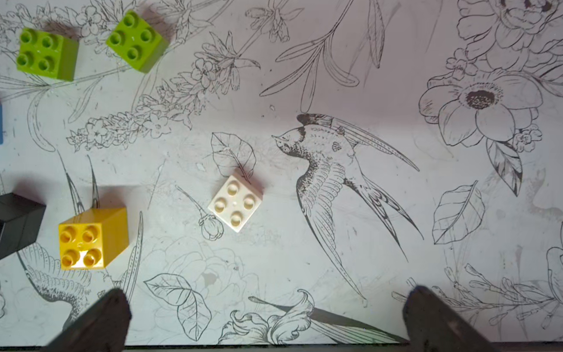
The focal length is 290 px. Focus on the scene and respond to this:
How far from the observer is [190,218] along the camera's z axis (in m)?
0.249

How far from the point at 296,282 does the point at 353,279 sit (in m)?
0.049

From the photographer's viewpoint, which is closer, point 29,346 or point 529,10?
point 529,10

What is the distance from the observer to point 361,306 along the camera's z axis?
26.8 centimetres

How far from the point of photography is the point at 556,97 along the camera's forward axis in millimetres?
246

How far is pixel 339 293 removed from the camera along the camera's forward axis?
0.871ft

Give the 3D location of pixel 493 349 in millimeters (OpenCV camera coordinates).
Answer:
(49, 37, 75)

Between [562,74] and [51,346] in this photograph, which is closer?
[51,346]

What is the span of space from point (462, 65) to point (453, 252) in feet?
0.481

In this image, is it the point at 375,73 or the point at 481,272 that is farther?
the point at 481,272

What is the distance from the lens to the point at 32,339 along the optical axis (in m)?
0.260

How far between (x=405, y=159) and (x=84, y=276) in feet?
0.949

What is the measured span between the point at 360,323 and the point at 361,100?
179 mm

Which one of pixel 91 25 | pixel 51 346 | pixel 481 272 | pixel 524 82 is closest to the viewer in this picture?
pixel 51 346

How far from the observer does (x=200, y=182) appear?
24.4 centimetres

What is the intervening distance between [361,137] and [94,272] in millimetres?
252

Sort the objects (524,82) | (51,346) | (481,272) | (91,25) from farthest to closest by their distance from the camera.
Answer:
(481,272) → (524,82) → (91,25) → (51,346)

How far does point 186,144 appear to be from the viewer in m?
0.238

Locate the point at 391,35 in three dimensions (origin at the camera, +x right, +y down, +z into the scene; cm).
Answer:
(8.9, -10.7, 23.1)

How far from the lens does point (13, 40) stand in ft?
0.710

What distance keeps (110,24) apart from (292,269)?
243 millimetres

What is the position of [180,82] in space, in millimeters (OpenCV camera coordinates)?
(-84, -73, 229)

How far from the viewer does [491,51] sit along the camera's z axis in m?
0.237
